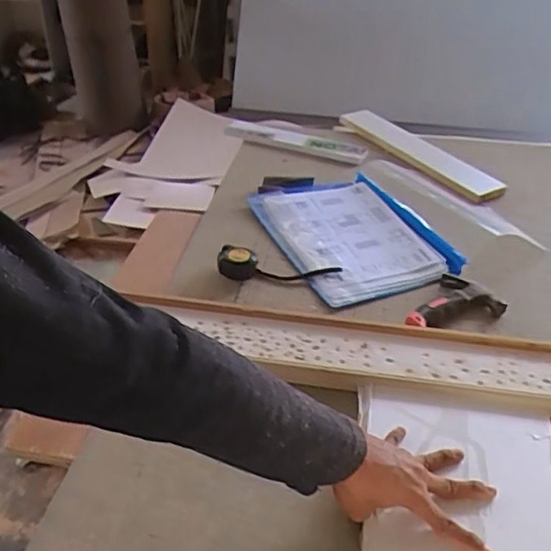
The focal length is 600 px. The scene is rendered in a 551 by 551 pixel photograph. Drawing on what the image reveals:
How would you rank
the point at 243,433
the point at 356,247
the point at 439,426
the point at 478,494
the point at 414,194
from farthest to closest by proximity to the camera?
the point at 414,194 > the point at 356,247 > the point at 439,426 > the point at 478,494 > the point at 243,433

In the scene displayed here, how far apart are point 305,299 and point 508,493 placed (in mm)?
399

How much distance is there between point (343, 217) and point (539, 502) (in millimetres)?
616

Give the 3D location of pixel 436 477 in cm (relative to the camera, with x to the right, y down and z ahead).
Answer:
(16.7, 21.0, 63.0)

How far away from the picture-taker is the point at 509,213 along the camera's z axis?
3.663 feet

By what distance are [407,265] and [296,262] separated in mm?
182

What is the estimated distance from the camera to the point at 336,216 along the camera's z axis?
112.2cm

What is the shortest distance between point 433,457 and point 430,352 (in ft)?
0.565

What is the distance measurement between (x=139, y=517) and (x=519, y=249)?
0.726 metres

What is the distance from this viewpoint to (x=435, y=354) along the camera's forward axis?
80.0 centimetres

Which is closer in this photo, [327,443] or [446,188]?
[327,443]

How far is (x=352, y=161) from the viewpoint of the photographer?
52.04 inches

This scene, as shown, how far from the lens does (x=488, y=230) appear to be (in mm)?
1031

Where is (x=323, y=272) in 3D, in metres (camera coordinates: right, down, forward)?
(0.077, -0.004, 0.956)

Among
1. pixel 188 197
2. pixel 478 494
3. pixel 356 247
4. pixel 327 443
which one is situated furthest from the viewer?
pixel 188 197

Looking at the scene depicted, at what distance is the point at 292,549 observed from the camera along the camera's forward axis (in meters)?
0.602

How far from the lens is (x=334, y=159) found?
52.58 inches

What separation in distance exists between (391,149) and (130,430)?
1053 millimetres

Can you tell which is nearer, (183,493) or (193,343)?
(193,343)

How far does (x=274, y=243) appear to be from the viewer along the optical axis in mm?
1060

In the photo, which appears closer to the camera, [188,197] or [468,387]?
[468,387]

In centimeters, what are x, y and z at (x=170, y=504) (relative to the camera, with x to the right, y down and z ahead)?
(-11.0, 24.0, 63.5)

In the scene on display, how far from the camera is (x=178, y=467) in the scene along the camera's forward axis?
2.191ft
